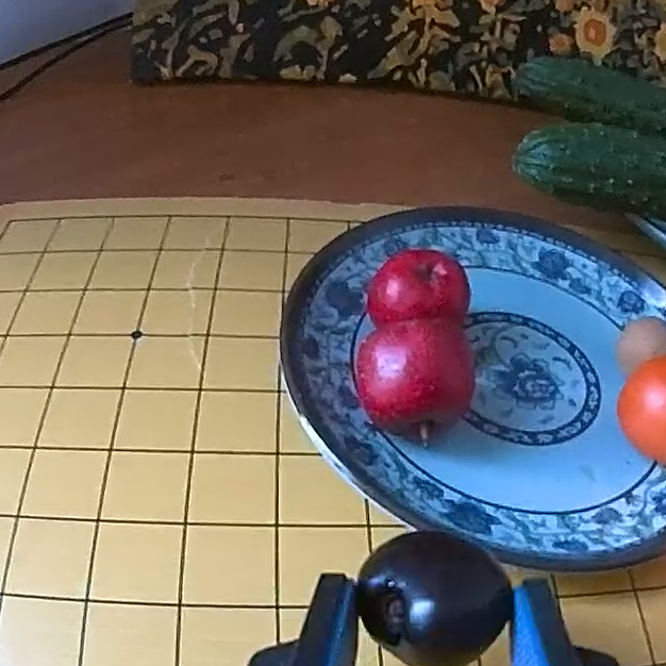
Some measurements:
For reaching the patterned porcelain plate at [454, 495], does the glossy dark round plum go up or down in the picture?
up

Is the patterned porcelain plate at [454, 495] farther from or closer to the camera than the glossy dark round plum? State which.
farther

Is the glossy dark round plum too broad to fit between fingers with a 60 millimetres opening?
nope

